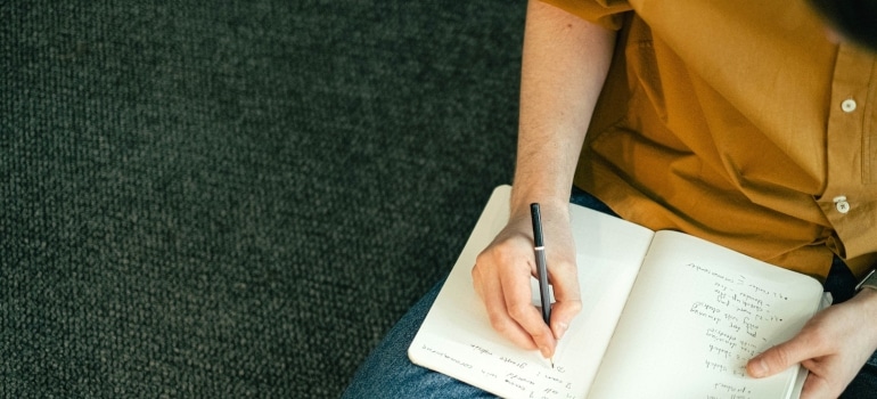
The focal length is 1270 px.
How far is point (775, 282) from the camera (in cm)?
104.4
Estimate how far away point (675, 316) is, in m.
1.020
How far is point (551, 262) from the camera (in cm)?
100.5
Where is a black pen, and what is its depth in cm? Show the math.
Location: (541, 266)
Edges: (534, 203), (552, 367)
Apparent size = √((552 - 534)² + (367 - 203)²) = 165 px
Physical size ≈ 12.8 cm
Distance from the camera = focal length · physical size / apparent size = 1270 · 12.8 / 165 = 98.5 cm
